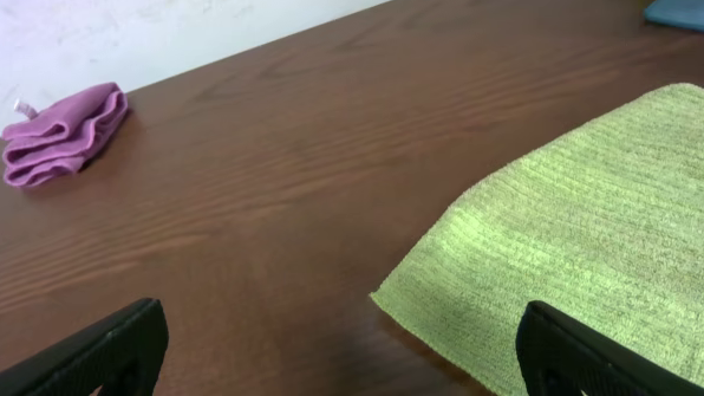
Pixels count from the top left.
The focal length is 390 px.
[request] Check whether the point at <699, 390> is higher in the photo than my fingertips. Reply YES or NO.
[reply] NO
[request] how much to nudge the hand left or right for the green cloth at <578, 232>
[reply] right: 6 in
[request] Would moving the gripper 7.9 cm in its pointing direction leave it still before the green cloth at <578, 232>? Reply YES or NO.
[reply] YES
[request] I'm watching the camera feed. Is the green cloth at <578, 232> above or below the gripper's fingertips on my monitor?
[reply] above
